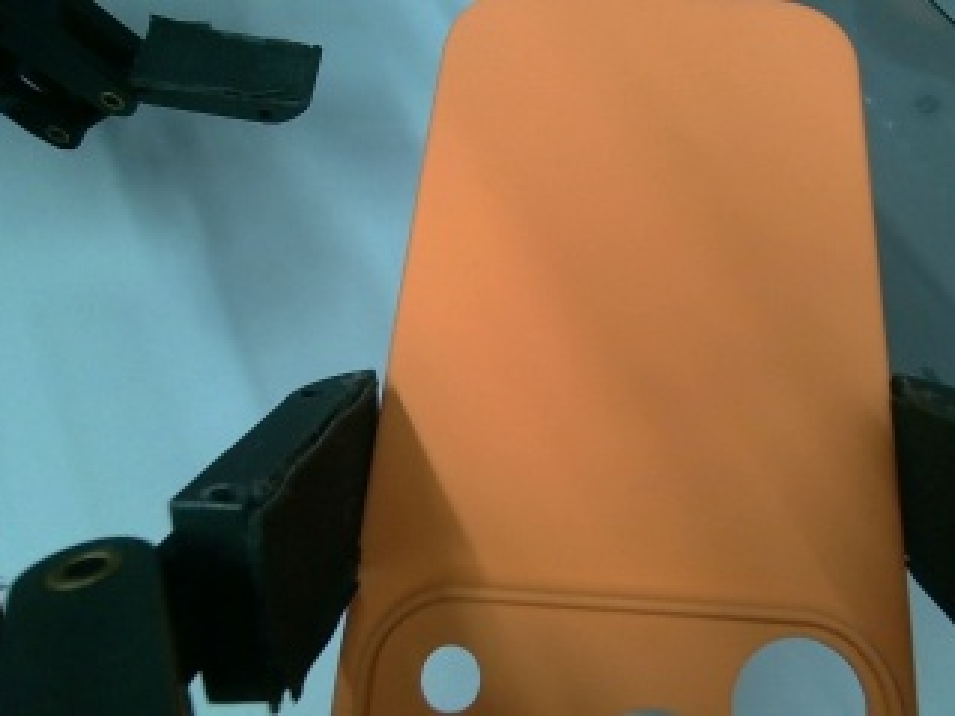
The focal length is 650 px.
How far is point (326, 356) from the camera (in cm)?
19.4
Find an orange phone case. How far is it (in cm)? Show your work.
Location: (631, 499)
Opposite edges: (392, 358), (884, 358)
Size in the image = 884 - 392 = 492 px
Physical size ≈ 6.4 cm
Depth = focal length · physical size / size in the image = 650 · 6.4 / 492 = 8.5 cm
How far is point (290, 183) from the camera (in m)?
0.215
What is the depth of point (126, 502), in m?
0.181
